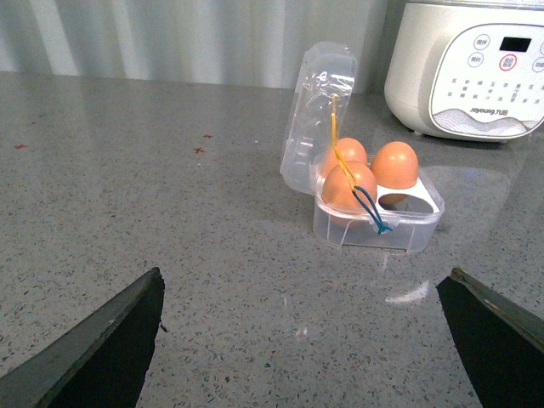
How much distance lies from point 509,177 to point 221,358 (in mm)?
397

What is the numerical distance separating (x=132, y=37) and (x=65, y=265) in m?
0.59

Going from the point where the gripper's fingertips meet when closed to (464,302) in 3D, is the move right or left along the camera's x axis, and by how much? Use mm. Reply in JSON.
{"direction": "right", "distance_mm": 43}

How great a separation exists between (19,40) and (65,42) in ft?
0.30

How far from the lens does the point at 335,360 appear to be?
0.611 ft

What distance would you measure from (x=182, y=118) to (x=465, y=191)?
1.293 ft

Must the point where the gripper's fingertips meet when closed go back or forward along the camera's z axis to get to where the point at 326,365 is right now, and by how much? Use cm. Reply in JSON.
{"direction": "forward", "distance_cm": 8.2}

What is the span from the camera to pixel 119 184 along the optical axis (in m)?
0.34

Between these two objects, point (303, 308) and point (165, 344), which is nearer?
point (165, 344)

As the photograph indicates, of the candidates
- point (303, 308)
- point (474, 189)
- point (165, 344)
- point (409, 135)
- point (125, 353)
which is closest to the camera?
point (125, 353)

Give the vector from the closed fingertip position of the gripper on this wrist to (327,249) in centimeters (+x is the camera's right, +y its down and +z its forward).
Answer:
(3.5, 1.0, 16.5)

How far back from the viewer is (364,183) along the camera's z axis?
254 mm

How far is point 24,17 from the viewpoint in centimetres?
66.1

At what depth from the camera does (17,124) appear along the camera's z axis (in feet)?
1.52

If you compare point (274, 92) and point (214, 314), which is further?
point (274, 92)

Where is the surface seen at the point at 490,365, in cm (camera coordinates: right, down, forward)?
(5.3, 3.8, 8.1)

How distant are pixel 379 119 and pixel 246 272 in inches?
16.46

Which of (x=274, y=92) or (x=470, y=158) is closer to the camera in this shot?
(x=470, y=158)

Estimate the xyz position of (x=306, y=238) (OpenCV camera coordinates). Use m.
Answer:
(0.029, 0.024, 0.278)

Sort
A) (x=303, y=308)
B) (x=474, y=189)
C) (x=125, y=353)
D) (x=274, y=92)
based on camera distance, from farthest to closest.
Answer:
1. (x=274, y=92)
2. (x=474, y=189)
3. (x=303, y=308)
4. (x=125, y=353)

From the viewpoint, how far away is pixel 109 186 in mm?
333

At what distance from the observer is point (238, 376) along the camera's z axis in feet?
0.58

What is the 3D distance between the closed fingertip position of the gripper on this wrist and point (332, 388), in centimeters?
10.3

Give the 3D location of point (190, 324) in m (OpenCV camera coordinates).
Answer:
(-0.048, 0.069, 0.202)

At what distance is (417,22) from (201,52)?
0.42 m

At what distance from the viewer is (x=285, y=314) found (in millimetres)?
212

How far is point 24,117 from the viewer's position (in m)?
0.49
